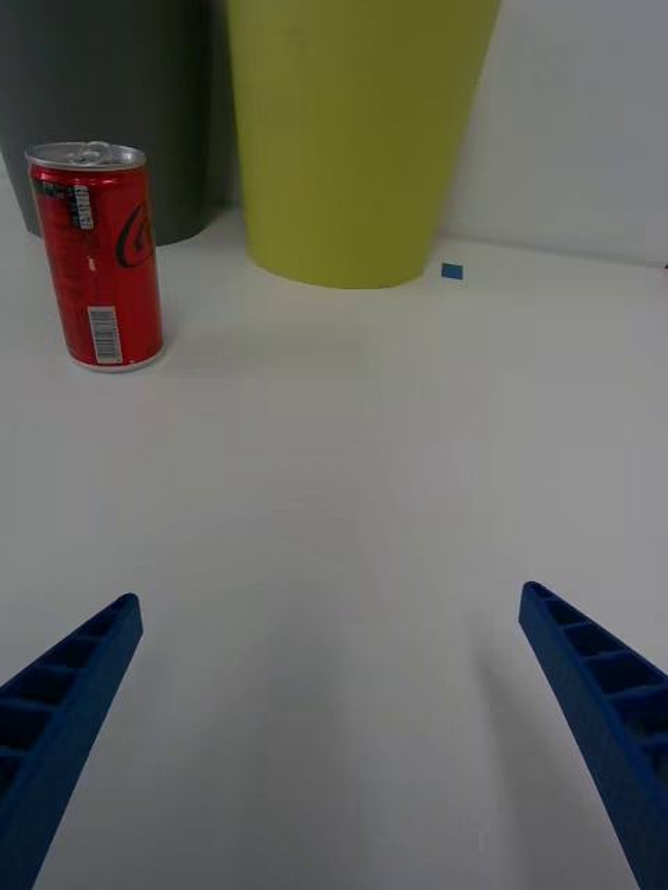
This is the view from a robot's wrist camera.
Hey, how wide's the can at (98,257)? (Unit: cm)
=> 5.0
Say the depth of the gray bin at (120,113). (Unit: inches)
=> 15.3
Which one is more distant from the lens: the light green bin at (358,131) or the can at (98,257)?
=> light green bin
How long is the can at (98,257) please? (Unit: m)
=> 0.110
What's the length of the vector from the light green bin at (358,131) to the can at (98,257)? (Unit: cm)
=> 19.8
